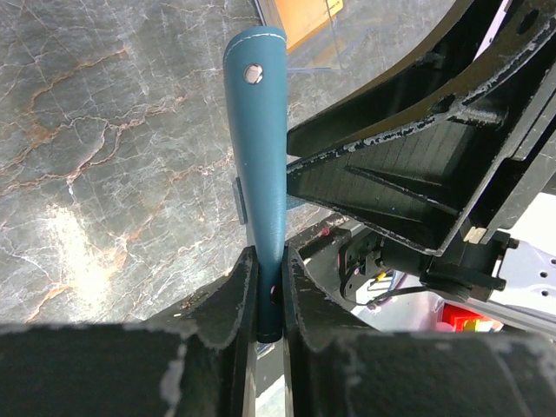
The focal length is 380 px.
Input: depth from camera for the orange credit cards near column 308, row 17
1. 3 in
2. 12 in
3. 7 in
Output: 2
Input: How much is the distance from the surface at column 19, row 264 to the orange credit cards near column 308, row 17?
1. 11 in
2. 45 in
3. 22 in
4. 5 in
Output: 1
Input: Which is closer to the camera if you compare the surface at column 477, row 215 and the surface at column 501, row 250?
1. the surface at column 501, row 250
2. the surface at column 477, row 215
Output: 2
